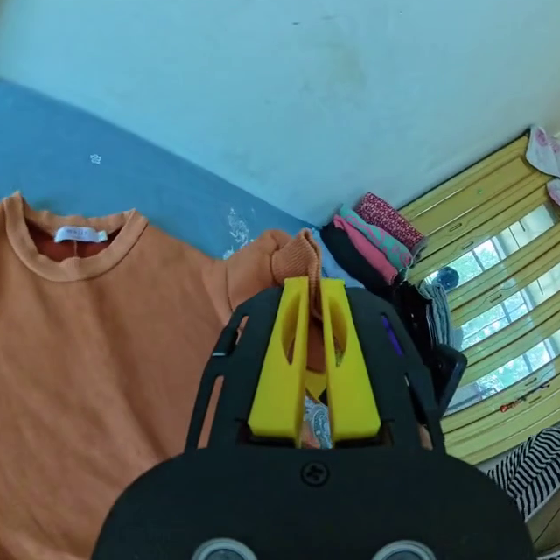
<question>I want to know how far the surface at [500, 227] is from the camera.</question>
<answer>about 143.5 centimeters</answer>
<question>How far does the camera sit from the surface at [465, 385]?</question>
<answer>about 151.5 centimeters</answer>
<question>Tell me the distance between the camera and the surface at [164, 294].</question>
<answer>about 43.5 centimeters</answer>
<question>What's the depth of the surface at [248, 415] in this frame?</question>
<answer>about 6.7 centimeters</answer>
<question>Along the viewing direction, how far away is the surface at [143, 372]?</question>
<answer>about 32.1 centimeters</answer>
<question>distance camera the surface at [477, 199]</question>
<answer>about 154.4 centimeters</answer>
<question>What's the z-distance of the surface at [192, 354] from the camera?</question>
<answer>about 41.0 centimeters</answer>
